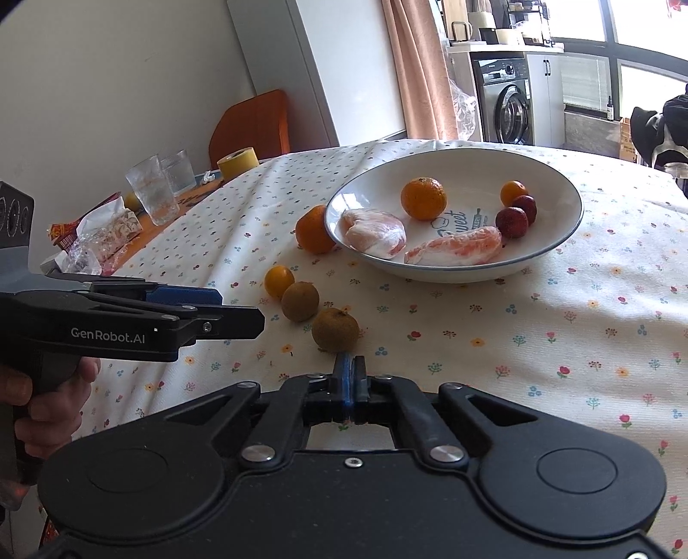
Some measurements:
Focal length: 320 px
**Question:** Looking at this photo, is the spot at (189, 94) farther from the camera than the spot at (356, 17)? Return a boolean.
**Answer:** true

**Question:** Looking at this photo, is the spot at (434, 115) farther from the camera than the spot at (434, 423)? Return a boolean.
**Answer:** true

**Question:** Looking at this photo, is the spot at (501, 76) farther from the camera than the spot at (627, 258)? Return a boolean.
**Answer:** true

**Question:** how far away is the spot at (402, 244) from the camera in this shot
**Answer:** 8.5 inches

